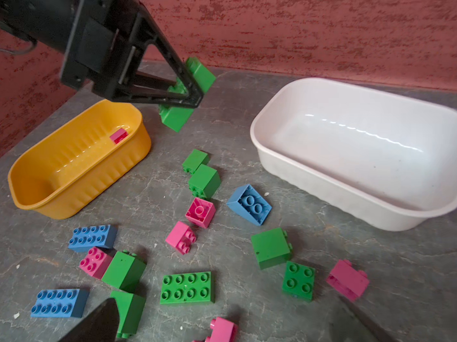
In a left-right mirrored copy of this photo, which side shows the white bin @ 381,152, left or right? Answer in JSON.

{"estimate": "left"}

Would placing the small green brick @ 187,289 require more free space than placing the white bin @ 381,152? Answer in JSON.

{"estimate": "no"}

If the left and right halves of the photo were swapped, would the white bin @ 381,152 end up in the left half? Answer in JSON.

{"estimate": "yes"}

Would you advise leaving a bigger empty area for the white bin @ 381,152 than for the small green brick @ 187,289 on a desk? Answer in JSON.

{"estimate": "yes"}

